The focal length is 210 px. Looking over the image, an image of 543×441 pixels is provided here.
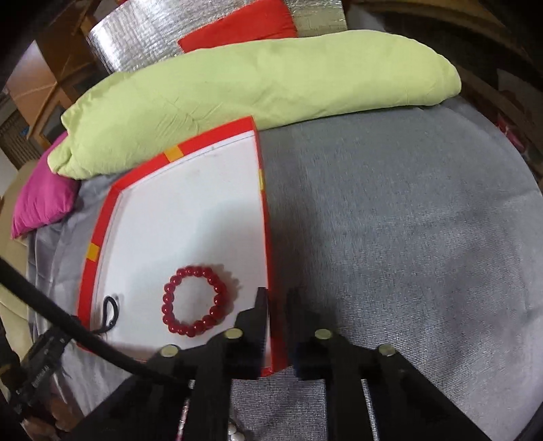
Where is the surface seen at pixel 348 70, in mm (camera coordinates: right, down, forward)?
(88, -204, 180)

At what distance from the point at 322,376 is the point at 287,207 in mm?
142

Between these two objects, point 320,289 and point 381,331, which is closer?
point 381,331

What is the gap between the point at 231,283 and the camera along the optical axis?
15.6 cm

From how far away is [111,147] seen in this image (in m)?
0.25

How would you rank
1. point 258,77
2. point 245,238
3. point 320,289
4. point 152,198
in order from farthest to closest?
point 152,198 → point 258,77 → point 245,238 → point 320,289

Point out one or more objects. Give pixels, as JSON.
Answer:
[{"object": "black hair tie", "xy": [110, 314]}, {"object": "red bead bracelet", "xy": [194, 300]}]

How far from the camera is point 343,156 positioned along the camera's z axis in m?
0.20

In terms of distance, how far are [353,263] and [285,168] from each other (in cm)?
12.1

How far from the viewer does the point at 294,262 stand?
0.515ft

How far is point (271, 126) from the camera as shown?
0.25 metres

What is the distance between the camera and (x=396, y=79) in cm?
17.2

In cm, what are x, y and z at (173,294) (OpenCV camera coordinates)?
(-8.9, 4.9, 16.3)

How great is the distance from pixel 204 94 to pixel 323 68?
0.16 m

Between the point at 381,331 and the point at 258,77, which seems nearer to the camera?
the point at 381,331

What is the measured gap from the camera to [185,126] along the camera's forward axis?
249mm

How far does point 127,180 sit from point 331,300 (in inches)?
13.64

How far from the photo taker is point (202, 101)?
0.730ft
